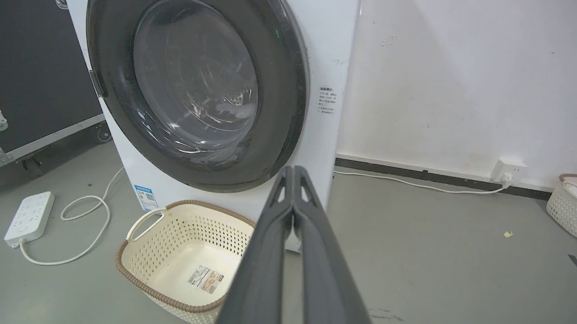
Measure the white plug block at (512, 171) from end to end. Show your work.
Physical span ≈ 11.7 cm
Endpoints: (494, 167), (525, 174)
Span in pixels = √((525 - 494)² + (174 - 167)²) = 32 px
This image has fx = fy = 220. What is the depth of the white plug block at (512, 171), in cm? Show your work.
Depth = focal length × physical span / span in pixels = 220 × 11.7 / 32 = 80.4 cm
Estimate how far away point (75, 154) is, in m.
1.136
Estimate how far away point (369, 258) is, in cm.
65.8
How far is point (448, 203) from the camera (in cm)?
87.1
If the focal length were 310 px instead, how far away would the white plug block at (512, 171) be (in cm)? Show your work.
Depth = focal length × physical span / span in pixels = 310 × 11.7 / 32 = 113.3 cm
